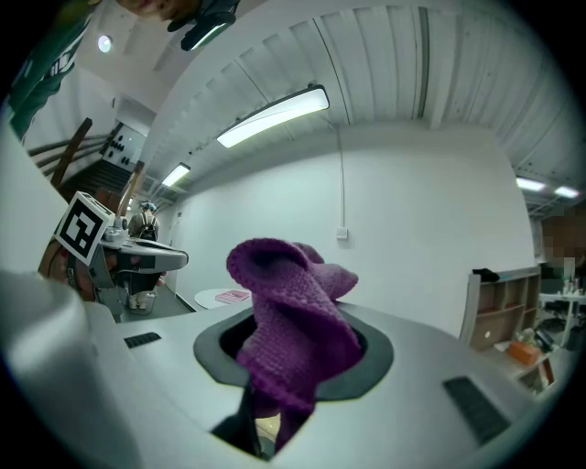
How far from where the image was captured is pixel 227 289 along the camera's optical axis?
1052 millimetres

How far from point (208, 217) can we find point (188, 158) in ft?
3.921

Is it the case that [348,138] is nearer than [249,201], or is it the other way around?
[348,138]

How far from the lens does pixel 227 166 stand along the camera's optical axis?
213.1 centimetres

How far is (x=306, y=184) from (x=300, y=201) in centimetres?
17.8

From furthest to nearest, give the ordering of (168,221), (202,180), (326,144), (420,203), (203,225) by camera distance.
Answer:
(168,221), (202,180), (203,225), (326,144), (420,203)

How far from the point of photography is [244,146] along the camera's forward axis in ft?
5.708

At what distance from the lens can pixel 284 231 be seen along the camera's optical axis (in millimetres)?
1289

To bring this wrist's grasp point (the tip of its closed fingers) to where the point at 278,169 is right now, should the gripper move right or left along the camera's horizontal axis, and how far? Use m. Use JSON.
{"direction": "left", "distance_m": 0.165}

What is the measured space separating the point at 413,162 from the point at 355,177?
524 mm

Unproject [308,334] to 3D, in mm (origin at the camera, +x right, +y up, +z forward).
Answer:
(8, -54, 63)

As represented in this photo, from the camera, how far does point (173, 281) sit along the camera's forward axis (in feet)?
7.639

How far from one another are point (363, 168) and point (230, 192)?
1721 mm

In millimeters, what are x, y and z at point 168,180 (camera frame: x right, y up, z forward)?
(-2429, 1002, 2058)

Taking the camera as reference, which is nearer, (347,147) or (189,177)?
(347,147)

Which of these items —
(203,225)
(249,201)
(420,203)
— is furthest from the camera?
(203,225)

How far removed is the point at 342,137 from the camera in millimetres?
1230

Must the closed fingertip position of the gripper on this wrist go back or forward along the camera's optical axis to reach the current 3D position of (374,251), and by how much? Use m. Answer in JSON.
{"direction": "forward", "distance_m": 0.788}

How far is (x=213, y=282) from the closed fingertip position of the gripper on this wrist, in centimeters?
194.9

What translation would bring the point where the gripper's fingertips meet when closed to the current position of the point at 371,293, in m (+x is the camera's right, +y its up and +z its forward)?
(0.545, -0.372, 0.731)

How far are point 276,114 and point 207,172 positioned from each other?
87.27 inches

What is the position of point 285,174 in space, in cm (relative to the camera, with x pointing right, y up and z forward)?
(-9.2, 63.7, 145.4)

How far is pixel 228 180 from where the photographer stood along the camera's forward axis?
1977mm

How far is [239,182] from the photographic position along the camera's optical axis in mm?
1818

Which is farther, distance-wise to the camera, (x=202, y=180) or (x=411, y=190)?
(x=202, y=180)

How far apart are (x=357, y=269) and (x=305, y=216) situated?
61.8cm

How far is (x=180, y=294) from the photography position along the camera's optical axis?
2.054 metres
